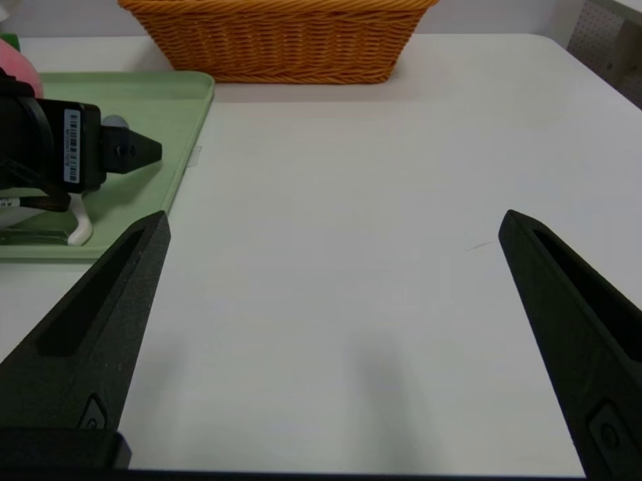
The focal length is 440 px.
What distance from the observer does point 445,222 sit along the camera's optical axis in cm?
29.0

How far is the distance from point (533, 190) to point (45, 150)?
31.8 cm

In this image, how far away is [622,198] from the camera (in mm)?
315

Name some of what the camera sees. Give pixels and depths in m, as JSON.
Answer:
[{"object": "tray", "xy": [158, 101], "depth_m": 0.410}, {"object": "orange basket", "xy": [279, 41], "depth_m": 0.406}]

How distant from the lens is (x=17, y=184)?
0.230m

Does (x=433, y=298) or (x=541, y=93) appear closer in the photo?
(x=433, y=298)

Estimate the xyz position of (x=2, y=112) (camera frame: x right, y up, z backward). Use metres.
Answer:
(-0.164, 0.066, -0.213)

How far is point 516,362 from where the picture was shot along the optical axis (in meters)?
0.213

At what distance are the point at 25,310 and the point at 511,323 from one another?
10.22 inches

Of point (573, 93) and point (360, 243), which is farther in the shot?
point (573, 93)

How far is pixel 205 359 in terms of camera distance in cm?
20.8

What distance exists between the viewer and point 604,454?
0.077 meters

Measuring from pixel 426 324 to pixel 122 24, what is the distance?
0.569 meters

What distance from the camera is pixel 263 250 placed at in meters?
0.266

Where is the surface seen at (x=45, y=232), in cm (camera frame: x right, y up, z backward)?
(-17.3, 0.5, -26.1)

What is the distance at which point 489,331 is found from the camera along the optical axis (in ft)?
0.742

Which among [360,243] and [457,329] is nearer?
[457,329]

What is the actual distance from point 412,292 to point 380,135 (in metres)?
0.176
